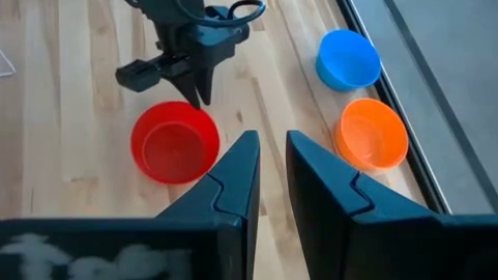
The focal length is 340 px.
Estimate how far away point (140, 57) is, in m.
0.552
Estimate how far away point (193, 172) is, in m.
0.483
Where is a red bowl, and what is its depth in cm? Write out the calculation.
Pixel: (174, 139)
Opposite edges: (130, 143), (218, 143)
Size in pixels = 218 − 130 = 88 px
Physical size ≈ 11.9 cm
Distance = focal length × physical size ÷ size in pixels = 340 × 11.9 ÷ 88 = 46.0 cm
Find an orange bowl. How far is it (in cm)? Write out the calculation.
Pixel: (370, 133)
Opposite edges: (340, 120), (405, 153)
Size in pixels = √((405 − 340)² + (153 − 120)²) = 73 px
Physical size ≈ 11.4 cm
Distance = focal length × physical size ÷ size in pixels = 340 × 11.4 ÷ 73 = 53.1 cm
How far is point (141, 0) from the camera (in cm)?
36.4
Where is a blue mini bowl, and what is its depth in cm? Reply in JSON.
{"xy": [347, 60], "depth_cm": 64.2}
